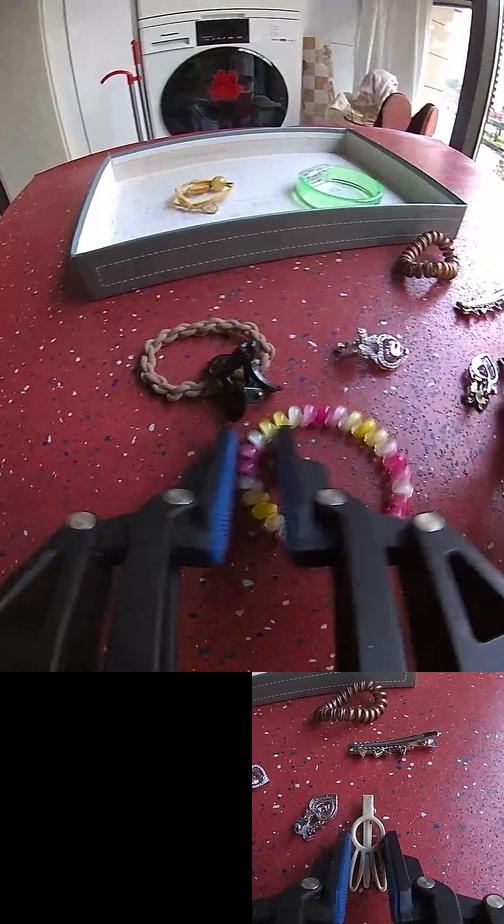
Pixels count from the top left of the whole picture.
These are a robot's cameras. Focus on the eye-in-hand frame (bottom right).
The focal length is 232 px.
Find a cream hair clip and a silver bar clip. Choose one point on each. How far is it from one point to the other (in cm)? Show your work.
Cream hair clip: pixel (366, 843), depth ≈ 12.7 cm
Silver bar clip: pixel (394, 746), depth ≈ 16.2 cm
Offset across the image ≈ 6.3 cm
Depth offset = 16.2 - 12.7 = 3.5 cm
Total distance = √(offset across the image² + depth offset²) = √(6.3² + 3.5²) = 7.2 cm
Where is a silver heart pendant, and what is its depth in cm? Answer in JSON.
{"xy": [317, 815], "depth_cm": 13.8}
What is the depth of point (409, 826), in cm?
13.8
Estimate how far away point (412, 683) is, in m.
0.202
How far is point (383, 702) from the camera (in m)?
0.181
